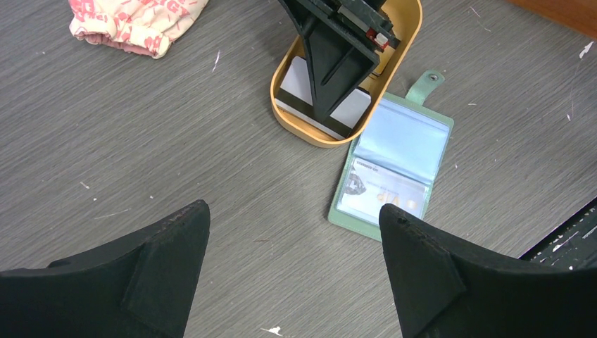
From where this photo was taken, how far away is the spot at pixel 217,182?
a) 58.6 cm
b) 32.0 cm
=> b) 32.0 cm
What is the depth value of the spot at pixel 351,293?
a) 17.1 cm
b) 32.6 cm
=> b) 32.6 cm
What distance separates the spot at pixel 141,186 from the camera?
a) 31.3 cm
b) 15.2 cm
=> a) 31.3 cm
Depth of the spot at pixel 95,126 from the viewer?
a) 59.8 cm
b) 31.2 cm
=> b) 31.2 cm
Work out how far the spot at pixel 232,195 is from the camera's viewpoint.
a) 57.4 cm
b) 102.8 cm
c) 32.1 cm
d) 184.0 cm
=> c) 32.1 cm
